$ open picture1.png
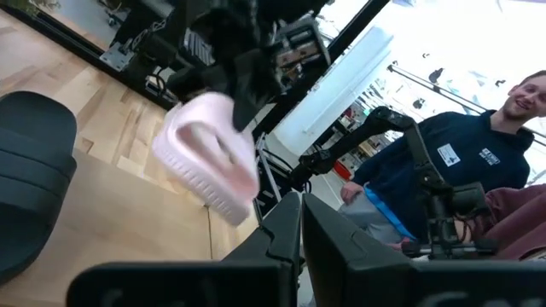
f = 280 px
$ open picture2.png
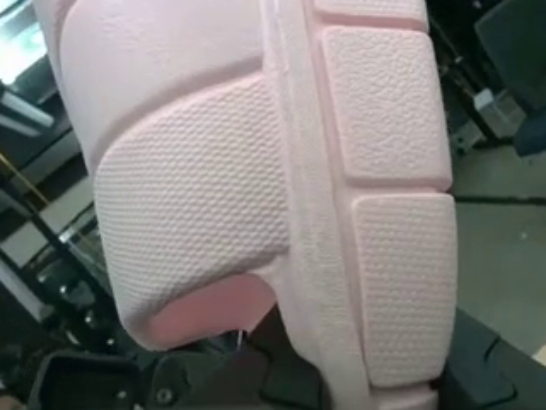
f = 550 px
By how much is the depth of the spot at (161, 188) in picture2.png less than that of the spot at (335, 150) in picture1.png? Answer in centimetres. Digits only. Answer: 86.4
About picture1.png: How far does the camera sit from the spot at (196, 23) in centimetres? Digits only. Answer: 26.7
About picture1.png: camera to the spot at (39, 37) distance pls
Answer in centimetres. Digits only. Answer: 57.2
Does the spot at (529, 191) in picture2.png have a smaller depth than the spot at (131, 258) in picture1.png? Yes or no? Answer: No
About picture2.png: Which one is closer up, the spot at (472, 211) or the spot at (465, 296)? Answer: spot at (465, 296)
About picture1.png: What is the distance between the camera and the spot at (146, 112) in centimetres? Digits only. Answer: 65.5
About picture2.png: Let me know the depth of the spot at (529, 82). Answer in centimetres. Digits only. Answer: 283.7
